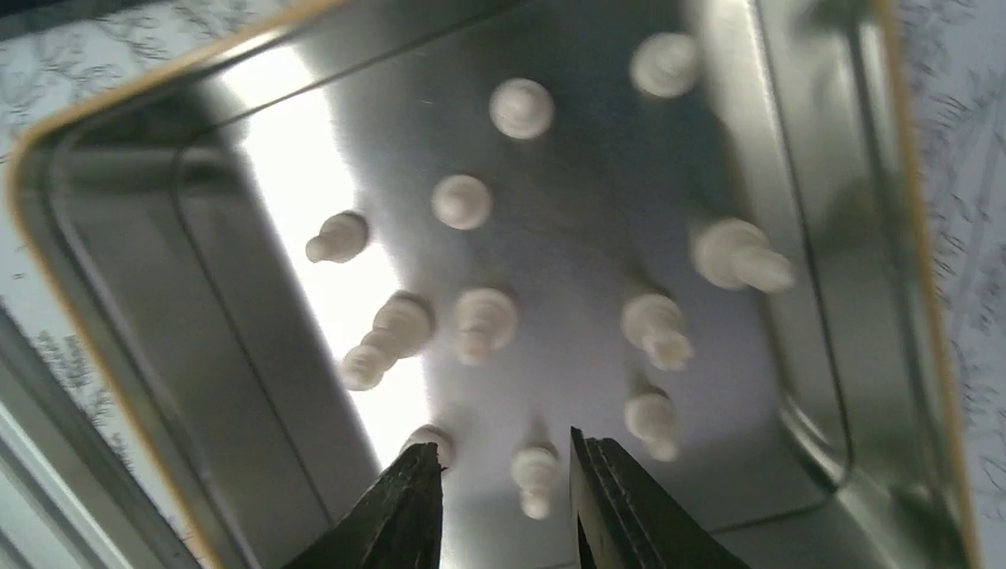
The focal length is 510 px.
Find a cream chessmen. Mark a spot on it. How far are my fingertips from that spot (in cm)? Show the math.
Where the fingertips would meet: pixel (515, 470), depth ≈ 9.5 cm
Cream chessmen: pixel (462, 202), depth ≈ 14.7 cm
Forward = object depth - fingertip depth = 14.7 - 9.5 = 5.2 cm
Right of the fingertips ≈ -1.4 cm
Down from the fingertips ≈ -5.9 cm
Distance = sqrt(forward^2 + right^2 + down^2) = sqrt(5.2^2 + (-1.4)^2 + (-5.9)^2) = 8.0 cm
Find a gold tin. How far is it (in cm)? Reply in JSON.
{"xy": [581, 178], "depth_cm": 15.1}
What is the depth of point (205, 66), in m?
0.103
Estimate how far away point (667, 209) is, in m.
0.151
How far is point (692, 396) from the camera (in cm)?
16.6
